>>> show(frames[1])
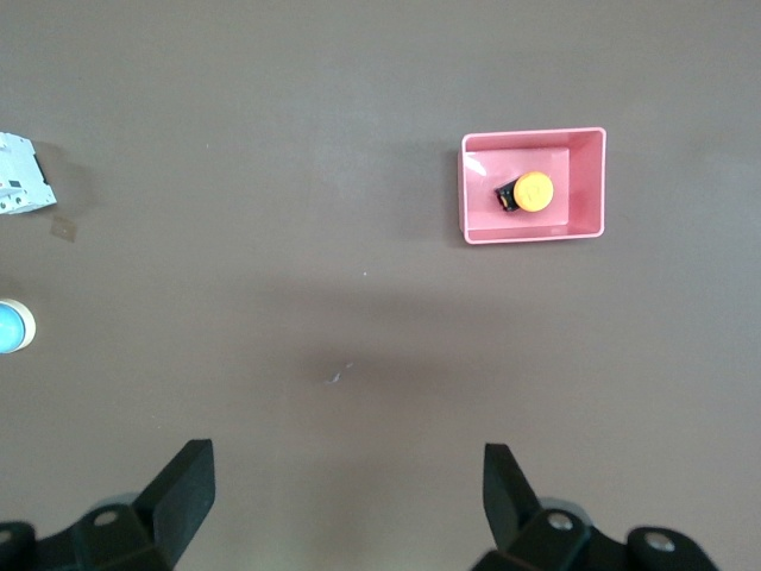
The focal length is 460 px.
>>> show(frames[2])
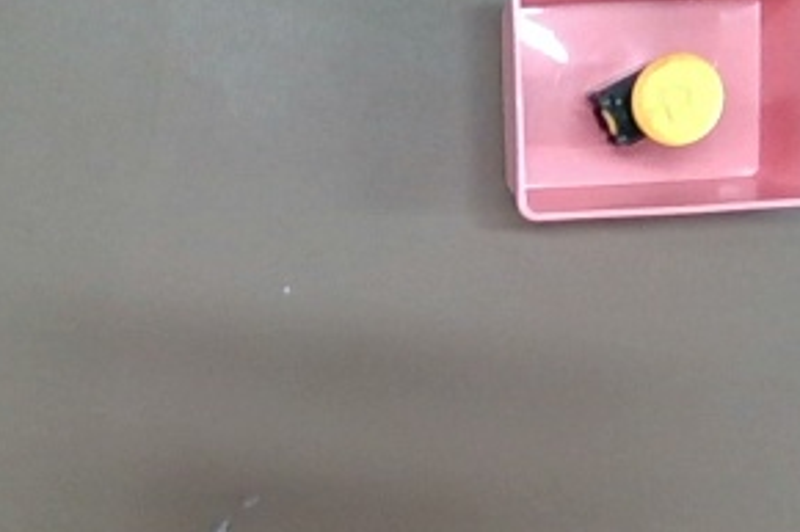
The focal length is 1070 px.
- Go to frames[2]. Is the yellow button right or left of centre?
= right
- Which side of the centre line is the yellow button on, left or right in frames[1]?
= right
